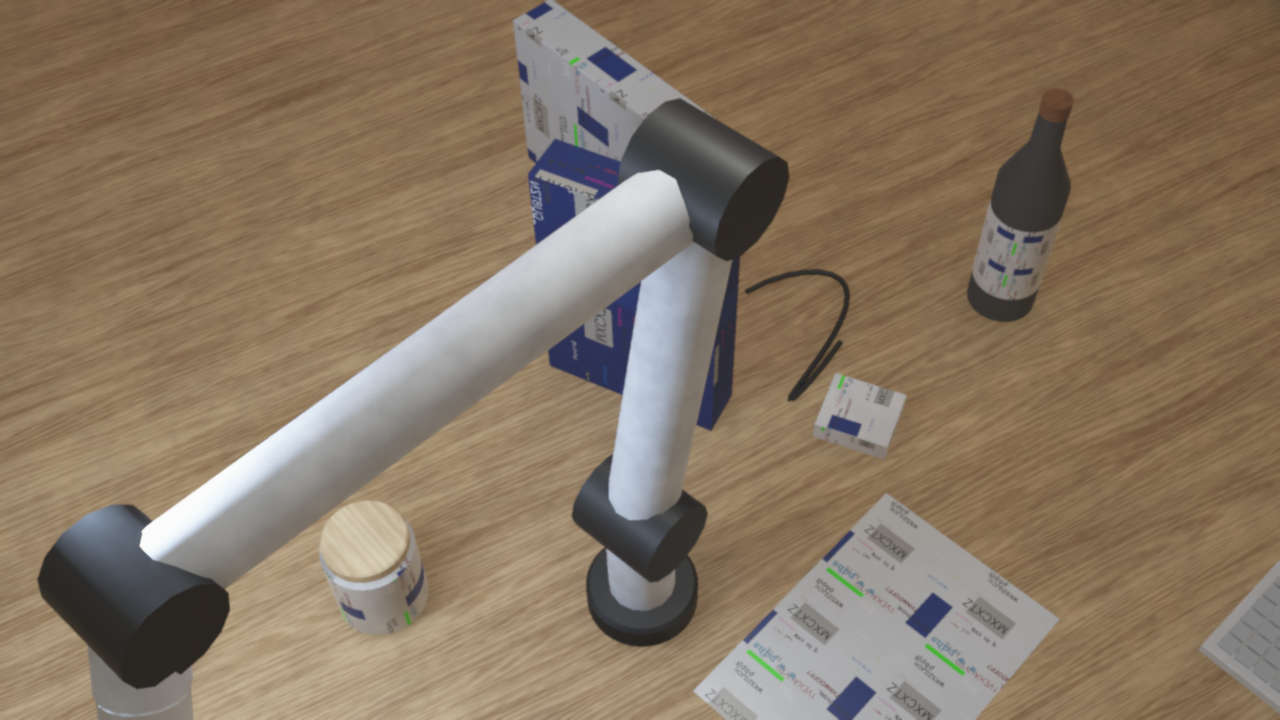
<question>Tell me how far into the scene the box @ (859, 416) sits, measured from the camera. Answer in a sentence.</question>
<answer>Its depth is about 4.9 feet.</answer>
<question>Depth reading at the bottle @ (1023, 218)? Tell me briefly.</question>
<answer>Roughly 4.8 feet.</answer>
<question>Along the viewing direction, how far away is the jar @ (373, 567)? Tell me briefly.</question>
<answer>4.2 feet.</answer>
